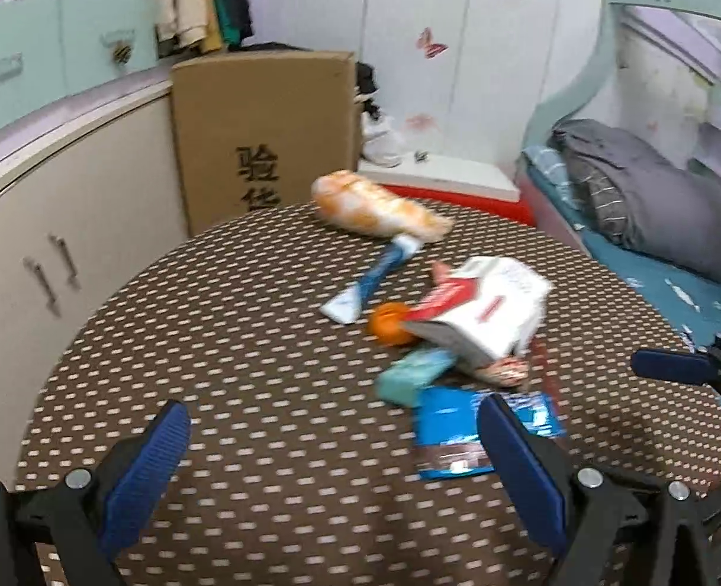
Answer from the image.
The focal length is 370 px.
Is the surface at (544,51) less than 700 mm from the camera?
No.
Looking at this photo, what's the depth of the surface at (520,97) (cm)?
It's about 132.4 cm away.
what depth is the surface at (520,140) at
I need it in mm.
Roughly 1458 mm.
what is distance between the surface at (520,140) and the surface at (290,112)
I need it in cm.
Approximately 116.7 cm.
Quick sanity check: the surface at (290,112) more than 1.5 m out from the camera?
No.
